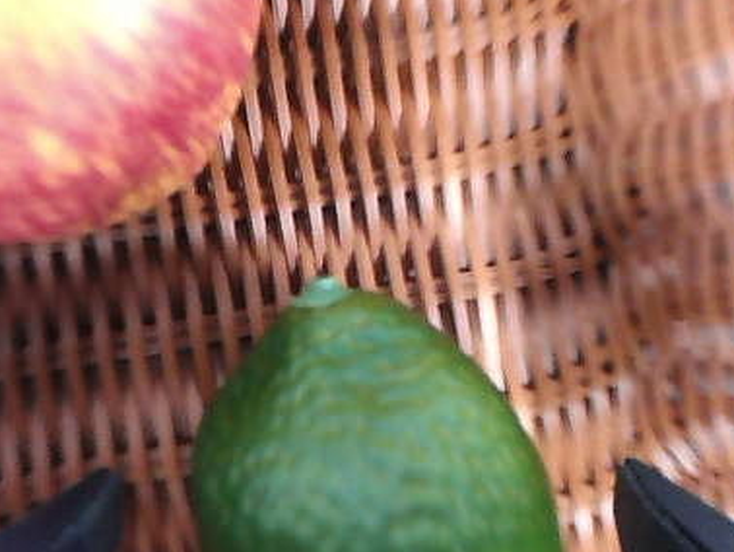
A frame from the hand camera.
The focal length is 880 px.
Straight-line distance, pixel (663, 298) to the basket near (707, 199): 2.2 centimetres.
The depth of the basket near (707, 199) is 14.9 centimetres.
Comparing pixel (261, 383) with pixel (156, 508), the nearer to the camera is pixel (261, 383).
